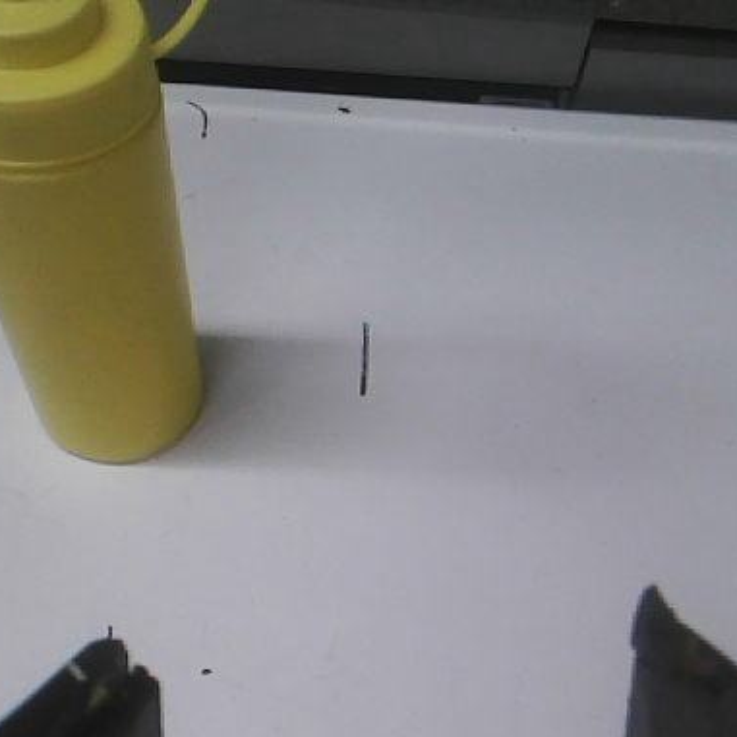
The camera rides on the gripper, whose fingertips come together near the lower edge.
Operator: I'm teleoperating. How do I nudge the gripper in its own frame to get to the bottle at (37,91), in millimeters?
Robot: 82 mm left, 69 mm up and 142 mm forward
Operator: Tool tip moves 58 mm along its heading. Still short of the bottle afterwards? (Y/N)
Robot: Y
